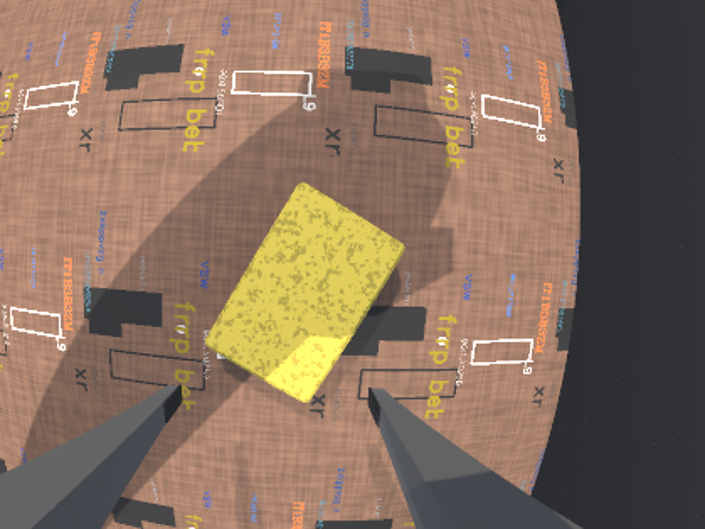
the sponge seen at (305, 293) camera depth - 19.2 centimeters
depth of the surface at (207, 422) - 21.8 centimeters
distance from camera to the surface at (379, 278) - 19.7 centimeters
the surface at (512, 459) depth estimate - 25.1 centimeters
the surface at (482, 395) z distance from camera - 24.3 centimeters
the surface at (113, 51) distance from viewpoint - 19.3 centimeters
